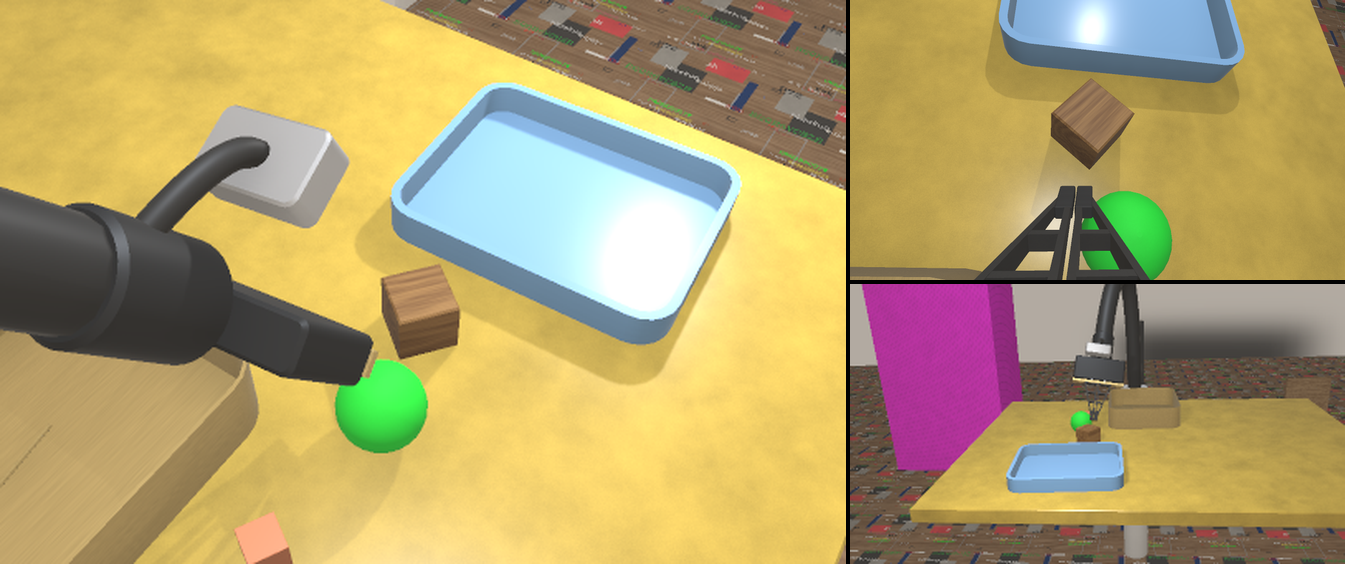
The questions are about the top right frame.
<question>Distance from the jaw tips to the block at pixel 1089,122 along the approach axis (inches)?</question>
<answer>About 1 inch along the axis.</answer>
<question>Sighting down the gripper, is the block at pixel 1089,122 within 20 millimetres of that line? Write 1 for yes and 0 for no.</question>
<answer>0</answer>
